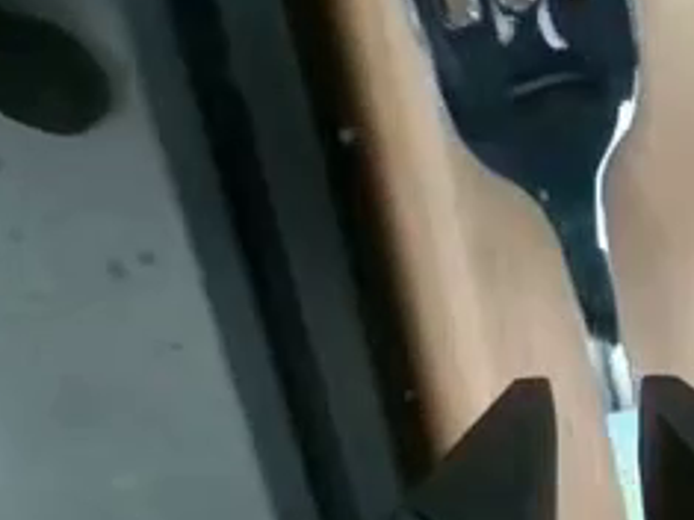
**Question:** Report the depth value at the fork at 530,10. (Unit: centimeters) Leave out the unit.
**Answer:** 11.8

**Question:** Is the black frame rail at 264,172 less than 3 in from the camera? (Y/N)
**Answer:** N

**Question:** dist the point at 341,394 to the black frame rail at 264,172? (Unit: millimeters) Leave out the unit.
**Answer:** 34

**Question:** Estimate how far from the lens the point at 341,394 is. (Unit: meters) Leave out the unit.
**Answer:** 0.139

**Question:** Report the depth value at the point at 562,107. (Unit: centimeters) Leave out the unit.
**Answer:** 12.1

